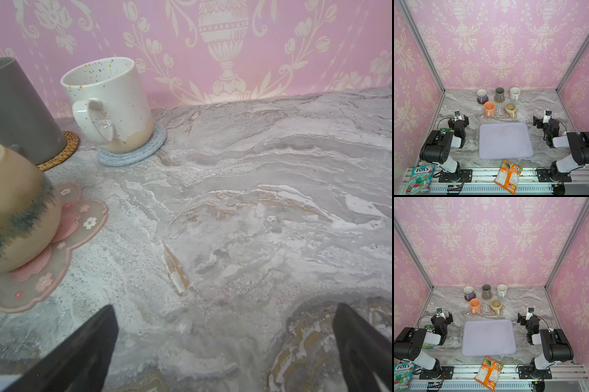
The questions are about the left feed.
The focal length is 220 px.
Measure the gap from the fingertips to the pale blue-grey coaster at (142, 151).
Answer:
About 10.6 in
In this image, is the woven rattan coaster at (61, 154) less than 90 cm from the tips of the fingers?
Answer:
Yes
